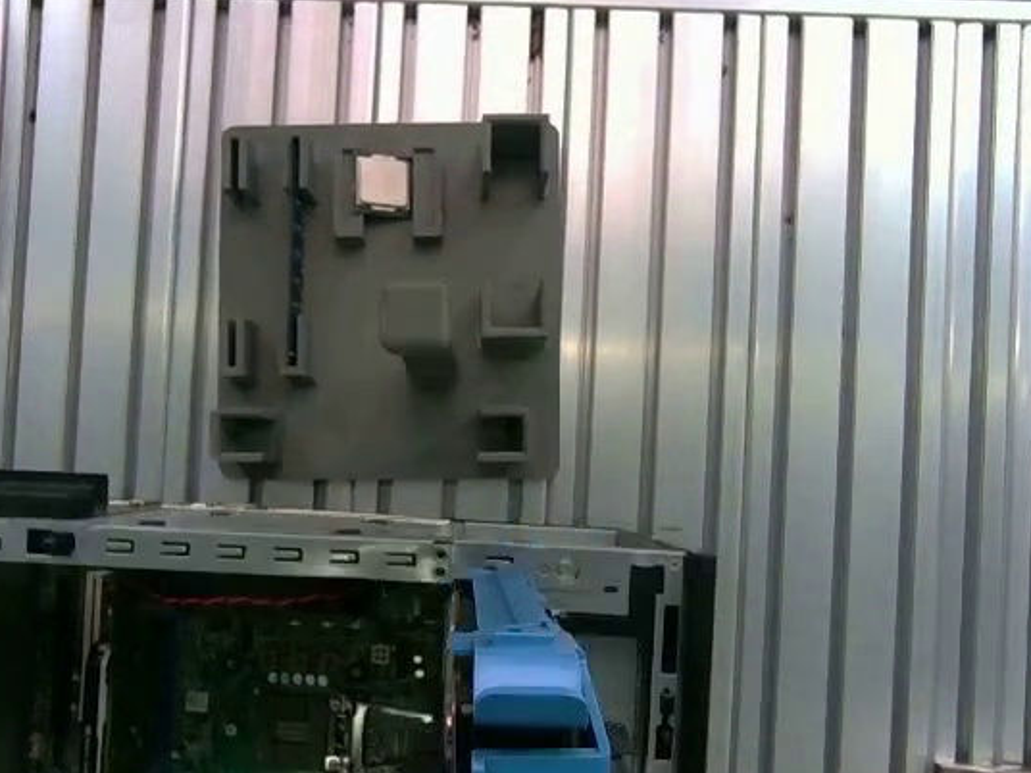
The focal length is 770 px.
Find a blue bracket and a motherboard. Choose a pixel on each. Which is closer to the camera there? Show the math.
Blue bracket: at (537, 729), depth: about 12.2 cm
Motherboard: at (201, 697), depth: about 44.9 cm
Depths: 12.2 < 44.9
Closer to the camera: blue bracket
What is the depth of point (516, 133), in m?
0.44
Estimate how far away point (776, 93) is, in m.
0.47
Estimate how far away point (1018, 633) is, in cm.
45.7
